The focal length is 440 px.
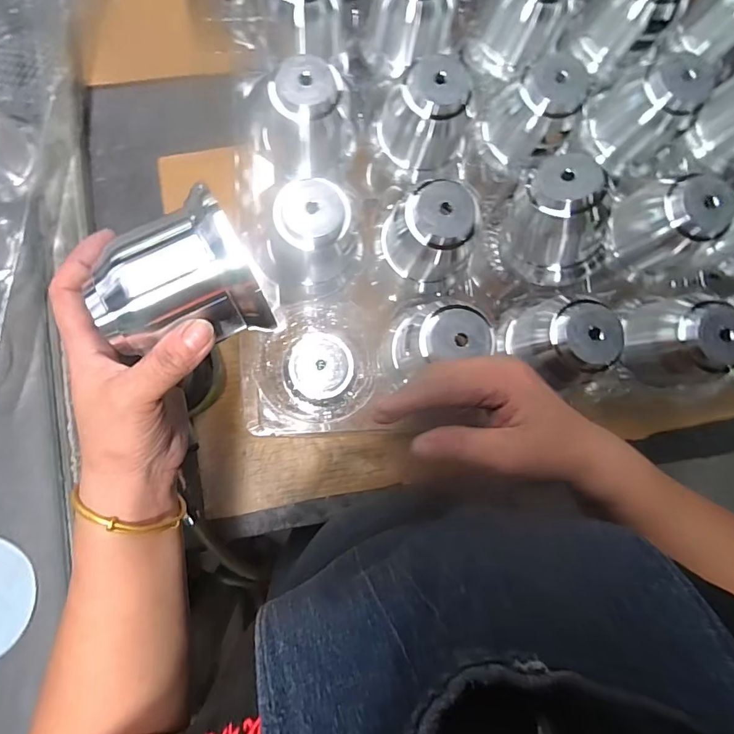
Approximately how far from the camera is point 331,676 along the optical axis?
18.0 cm

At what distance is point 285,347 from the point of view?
1.317ft

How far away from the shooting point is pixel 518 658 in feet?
0.465

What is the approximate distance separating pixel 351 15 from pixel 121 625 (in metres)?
0.538

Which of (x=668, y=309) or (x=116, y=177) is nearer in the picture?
(x=668, y=309)

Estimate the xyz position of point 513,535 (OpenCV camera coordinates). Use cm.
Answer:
(7.1, 8.2, 22.7)

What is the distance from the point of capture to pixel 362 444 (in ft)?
1.567

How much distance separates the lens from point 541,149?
397 mm

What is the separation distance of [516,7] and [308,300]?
1.092ft

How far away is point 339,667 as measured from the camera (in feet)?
0.599

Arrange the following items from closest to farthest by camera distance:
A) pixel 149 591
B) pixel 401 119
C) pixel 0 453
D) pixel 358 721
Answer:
pixel 358 721 → pixel 149 591 → pixel 401 119 → pixel 0 453

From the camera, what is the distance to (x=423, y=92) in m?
0.355

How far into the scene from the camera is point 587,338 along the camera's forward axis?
344 millimetres

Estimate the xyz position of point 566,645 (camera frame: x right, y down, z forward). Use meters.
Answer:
(0.076, 0.106, 0.179)

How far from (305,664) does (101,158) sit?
1.786ft

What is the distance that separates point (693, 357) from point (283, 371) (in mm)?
338

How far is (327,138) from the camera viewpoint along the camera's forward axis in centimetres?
37.5

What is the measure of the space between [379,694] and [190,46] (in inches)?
25.61

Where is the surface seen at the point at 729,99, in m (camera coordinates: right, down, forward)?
(0.351, -0.261, 0.438)

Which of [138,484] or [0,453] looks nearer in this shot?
[138,484]

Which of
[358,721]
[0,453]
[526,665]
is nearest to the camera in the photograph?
[526,665]

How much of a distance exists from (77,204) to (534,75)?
46.9cm

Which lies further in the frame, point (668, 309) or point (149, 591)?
point (668, 309)
